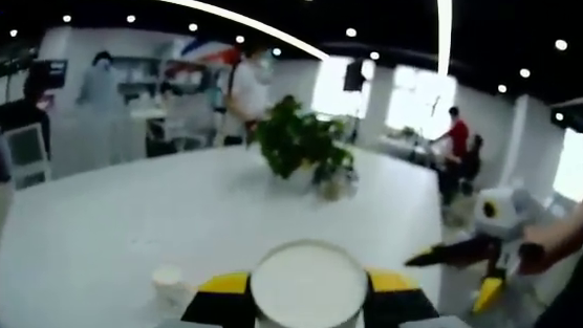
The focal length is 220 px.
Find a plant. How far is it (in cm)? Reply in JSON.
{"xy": [300, 143], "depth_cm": 69.0}
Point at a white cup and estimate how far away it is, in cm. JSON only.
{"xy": [308, 307], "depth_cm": 8.2}
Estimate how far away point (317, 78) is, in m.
5.32
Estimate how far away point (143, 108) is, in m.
3.61
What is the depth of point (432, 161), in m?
2.74
